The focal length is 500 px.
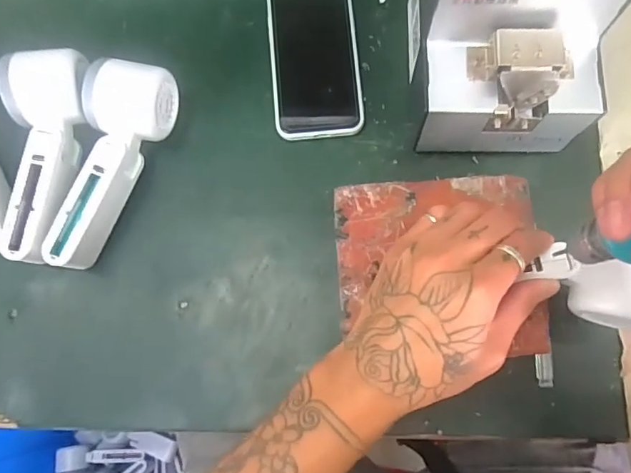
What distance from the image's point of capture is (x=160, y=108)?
0.40 metres

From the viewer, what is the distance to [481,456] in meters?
0.52

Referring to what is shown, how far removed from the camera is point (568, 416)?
0.36 metres

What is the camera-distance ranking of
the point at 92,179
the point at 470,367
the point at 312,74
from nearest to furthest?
the point at 470,367 → the point at 92,179 → the point at 312,74

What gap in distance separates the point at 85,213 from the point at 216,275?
105mm

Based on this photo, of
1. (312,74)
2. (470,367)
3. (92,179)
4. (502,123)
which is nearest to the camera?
(470,367)

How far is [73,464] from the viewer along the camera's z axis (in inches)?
39.36

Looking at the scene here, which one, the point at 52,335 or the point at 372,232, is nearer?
the point at 372,232

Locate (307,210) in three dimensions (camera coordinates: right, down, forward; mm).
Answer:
(-6, -22, 409)

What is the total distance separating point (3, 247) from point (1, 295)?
54mm

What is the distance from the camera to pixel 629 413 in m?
0.35

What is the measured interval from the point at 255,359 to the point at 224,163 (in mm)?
160

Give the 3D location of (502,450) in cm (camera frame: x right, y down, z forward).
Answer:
(19.6, 22.4, 51.0)

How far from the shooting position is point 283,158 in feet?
1.36

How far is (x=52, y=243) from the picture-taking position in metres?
0.38

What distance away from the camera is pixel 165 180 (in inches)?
16.32

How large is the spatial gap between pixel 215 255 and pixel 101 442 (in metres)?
0.81

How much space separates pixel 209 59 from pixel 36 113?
14.3cm

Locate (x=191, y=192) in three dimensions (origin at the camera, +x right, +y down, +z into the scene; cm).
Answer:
(-10.0, -3.6, 41.2)

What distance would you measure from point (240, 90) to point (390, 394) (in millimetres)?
283

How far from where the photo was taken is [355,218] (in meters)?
0.36

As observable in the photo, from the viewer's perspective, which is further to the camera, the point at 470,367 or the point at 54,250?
the point at 54,250
